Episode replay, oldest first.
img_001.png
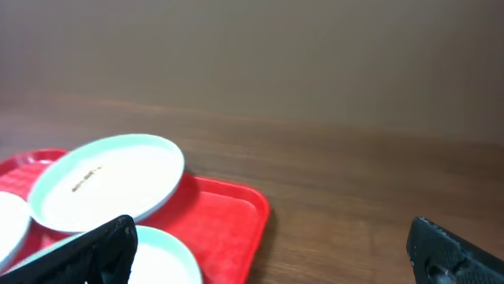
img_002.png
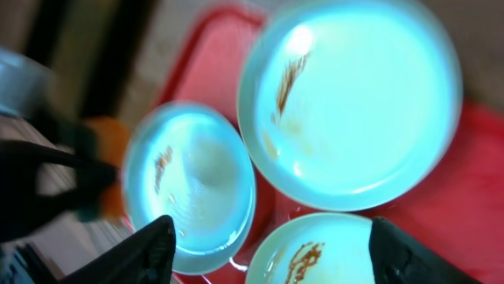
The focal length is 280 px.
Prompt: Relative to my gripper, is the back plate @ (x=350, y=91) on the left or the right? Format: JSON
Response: {"estimate": "right"}

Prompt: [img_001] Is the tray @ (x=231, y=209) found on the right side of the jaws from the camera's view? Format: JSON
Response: {"estimate": false}

